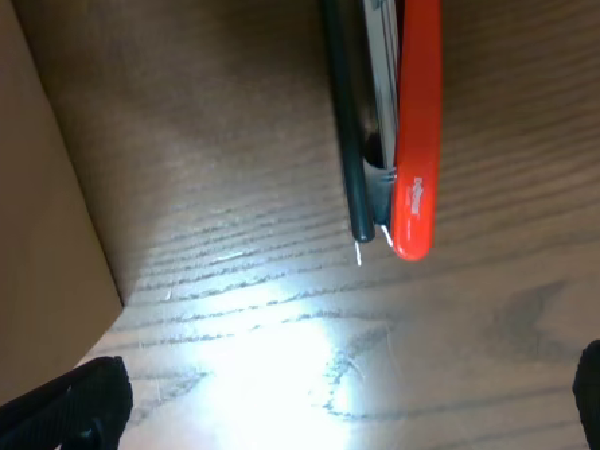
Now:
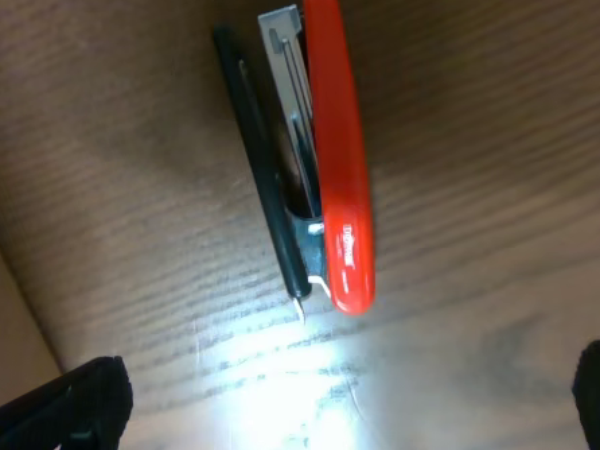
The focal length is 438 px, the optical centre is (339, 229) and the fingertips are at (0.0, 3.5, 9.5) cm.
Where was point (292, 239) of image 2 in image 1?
[364, 187]
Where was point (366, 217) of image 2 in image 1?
[434, 173]
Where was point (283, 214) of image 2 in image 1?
[359, 162]
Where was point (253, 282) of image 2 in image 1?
[312, 224]
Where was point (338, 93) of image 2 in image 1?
[428, 56]
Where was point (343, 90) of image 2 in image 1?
[433, 54]
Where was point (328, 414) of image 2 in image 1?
[362, 357]
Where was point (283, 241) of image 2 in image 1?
[356, 188]
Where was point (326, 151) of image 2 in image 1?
[410, 108]
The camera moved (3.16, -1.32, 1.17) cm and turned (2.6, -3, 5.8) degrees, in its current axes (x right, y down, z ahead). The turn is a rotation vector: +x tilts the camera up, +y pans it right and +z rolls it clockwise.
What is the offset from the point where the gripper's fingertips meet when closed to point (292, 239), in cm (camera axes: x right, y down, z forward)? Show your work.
In image 1: (364, 187)
Lens distortion: small
With the camera's turn undone = (364, 187) rotated by (-2.6, 3, -5.8) degrees = (384, 203)
Parallax in x = 384 - 292 = 92 px
Pixels from centre = 384 - 339 = 45 px
Depth = (focal length * move right - pixels from centre * move ahead) / parallax = (438 * 3.16 - 45 * 1.17) / 92 = (1384.08 - 52.65) / 92 = 1331.43 / 92 = 14.5 cm
Right of the camera = (x - centre x) * depth / focal length = (292 - 339) * 14.5 / 438 = -1.6 cm
Down from the camera = (y - centre y) * depth / focal length = (239 - 229) * 14.5 / 438 = 0.3 cm
From the fingertips = (right, down, depth) - fingertips = (-1.6, 0.3, 14.5) - (0.0, 3.5, 9.5) = (-1.6, -3.2, 5.0) cm
Between the fingers? no
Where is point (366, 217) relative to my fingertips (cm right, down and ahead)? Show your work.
In image 1: (434, 173)
Lens distortion: small
With the camera's turn undone = (434, 173) rotated by (-2.6, 3, -5.8) degrees = (452, 182)
Parallax in x = 452 - 366 = 86 px
Pixels from centre = 452 - 339 = 113 px
Depth = (focal length * move right - pixels from centre * move ahead) / parallax = (438 * 3.16 - 113 * 1.17) / 86 = (1384.08 - 132.21) / 86 = 1251.87 / 86 = 14.6 cm
Right of the camera = (x - centre x) * depth / focal length = (366 - 339) * 14.6 / 438 = 0.9 cm
Down from the camera = (y - centre y) * depth / focal length = (217 - 229) * 14.6 / 438 = -0.4 cm
From the fingertips = (right, down, depth) - fingertips = (0.9, -0.4, 14.6) - (0.0, 3.5, 9.5) = (0.9, -3.9, 5.1) cm
Between the fingers? no
